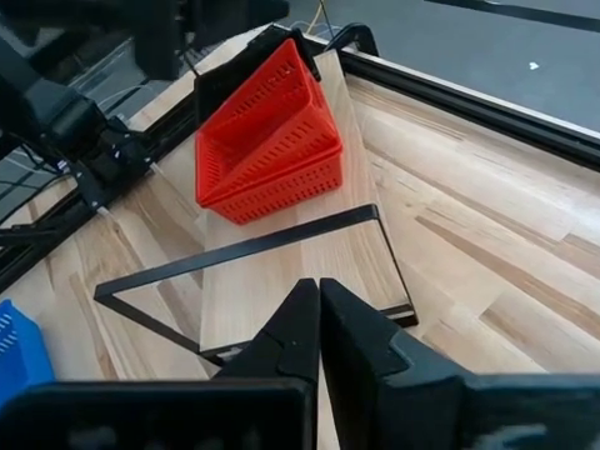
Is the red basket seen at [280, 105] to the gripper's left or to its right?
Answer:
Left.
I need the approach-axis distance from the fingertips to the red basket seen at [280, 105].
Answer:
0.375 m.
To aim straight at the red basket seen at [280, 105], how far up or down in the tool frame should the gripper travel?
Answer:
Up: 0.021 m.
